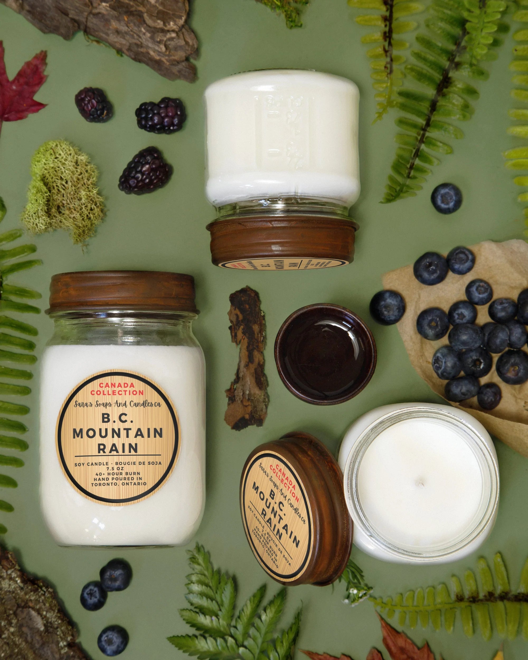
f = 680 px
Input: What's the camera's distance to the reindeer moss clump at column 63, row 193?
Output: 35.3cm
Input: Is the small brown jar lid at column 296, row 511 at less than 76cm from the camera?
Output: yes
Input: Depth comparison between the glass mason jar candle at column 123, row 411 and the piece of tree bark at column 249, row 362: which is farther?
Output: the piece of tree bark
Input: What's the camera's distance to the spot at column 111, row 254?
Output: 36.0cm
